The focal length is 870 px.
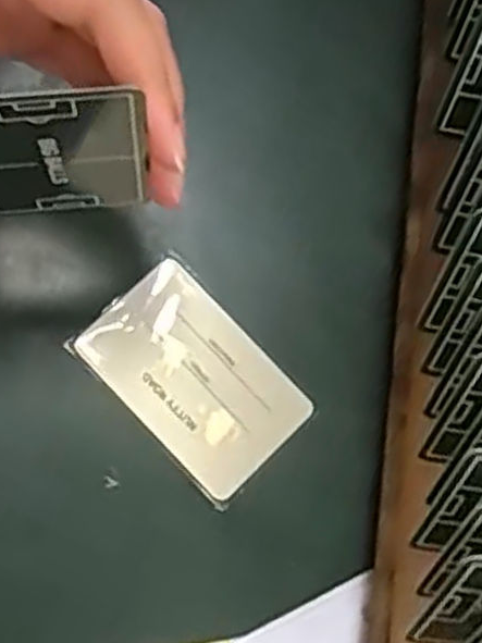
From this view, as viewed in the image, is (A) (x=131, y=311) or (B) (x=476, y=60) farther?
(A) (x=131, y=311)

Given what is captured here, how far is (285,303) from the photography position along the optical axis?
1.154 feet

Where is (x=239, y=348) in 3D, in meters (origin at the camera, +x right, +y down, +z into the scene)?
(-0.001, 0.011, 0.345)

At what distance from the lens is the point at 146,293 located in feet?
1.12

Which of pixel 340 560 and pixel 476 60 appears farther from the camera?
pixel 340 560

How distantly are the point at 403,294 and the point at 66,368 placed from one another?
0.13 m

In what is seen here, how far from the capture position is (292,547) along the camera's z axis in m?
0.33

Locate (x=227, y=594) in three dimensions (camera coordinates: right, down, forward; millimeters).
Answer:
(-5, 103, 326)

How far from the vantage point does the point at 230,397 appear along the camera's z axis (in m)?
0.34

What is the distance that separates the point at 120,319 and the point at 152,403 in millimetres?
35

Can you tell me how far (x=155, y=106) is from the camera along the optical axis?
22.6 centimetres

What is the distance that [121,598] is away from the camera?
323 mm

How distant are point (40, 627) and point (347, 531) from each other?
0.12 m

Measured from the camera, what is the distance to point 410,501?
32.4 centimetres

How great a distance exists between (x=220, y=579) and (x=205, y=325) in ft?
0.32

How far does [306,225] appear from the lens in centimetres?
35.7

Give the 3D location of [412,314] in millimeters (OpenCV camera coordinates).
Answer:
(66, -2, 335)

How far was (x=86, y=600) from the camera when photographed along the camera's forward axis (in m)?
0.32

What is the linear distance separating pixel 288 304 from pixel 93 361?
0.08 metres

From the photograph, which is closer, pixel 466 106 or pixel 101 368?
pixel 466 106

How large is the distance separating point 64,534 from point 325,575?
100 millimetres
